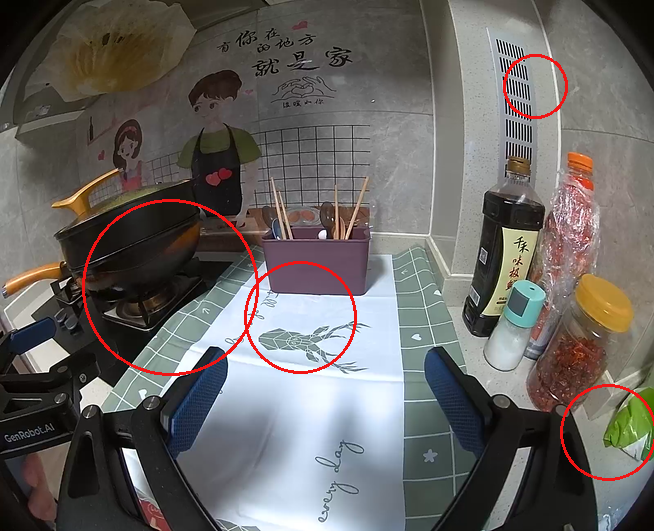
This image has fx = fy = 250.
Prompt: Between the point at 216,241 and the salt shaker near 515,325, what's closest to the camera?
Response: salt shaker near 515,325

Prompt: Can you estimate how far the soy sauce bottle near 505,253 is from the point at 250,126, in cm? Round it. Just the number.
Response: 59

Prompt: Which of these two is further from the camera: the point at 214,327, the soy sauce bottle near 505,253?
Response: point at 214,327

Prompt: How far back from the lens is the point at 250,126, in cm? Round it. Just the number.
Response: 51

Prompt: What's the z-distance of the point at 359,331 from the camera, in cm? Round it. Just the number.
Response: 37

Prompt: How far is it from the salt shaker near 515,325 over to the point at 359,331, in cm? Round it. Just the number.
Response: 23

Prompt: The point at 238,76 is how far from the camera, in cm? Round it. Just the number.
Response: 45

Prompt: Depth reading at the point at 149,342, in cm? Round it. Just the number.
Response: 32

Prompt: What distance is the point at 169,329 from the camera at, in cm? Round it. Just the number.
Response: 35

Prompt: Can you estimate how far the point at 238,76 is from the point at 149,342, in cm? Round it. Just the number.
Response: 62

